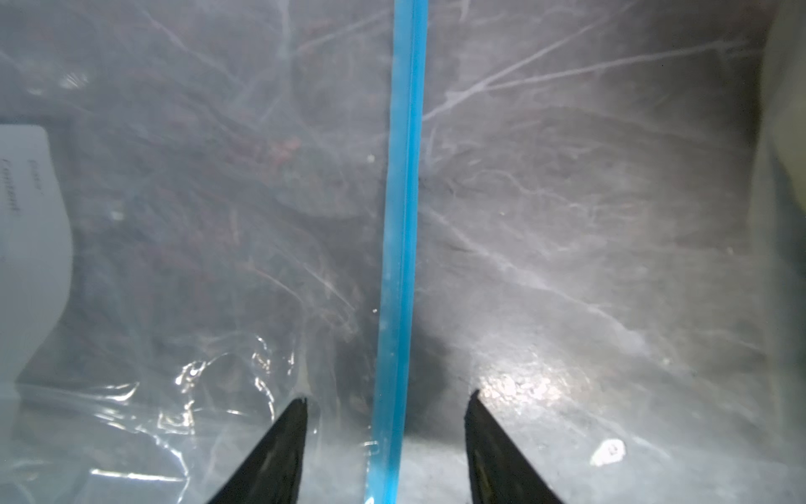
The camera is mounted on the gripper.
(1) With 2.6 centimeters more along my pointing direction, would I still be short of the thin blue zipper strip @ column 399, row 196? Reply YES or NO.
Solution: YES.
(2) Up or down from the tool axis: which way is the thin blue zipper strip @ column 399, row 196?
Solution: Up.
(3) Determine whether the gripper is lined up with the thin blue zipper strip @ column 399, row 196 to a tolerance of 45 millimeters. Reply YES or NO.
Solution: NO.
